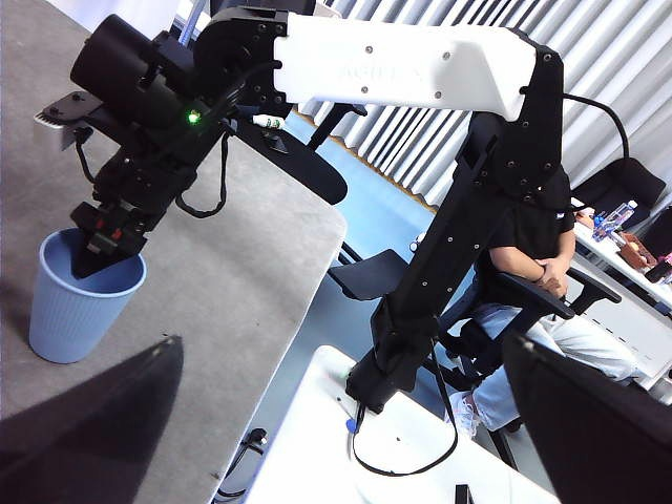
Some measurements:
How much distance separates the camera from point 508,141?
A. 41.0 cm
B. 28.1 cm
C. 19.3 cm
A.
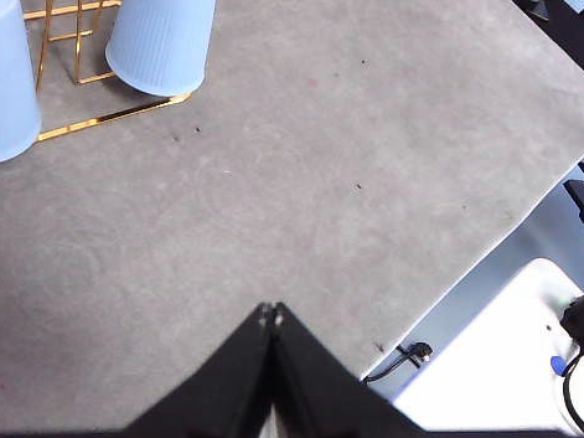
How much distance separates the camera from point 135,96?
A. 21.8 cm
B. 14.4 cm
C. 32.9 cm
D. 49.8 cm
D.
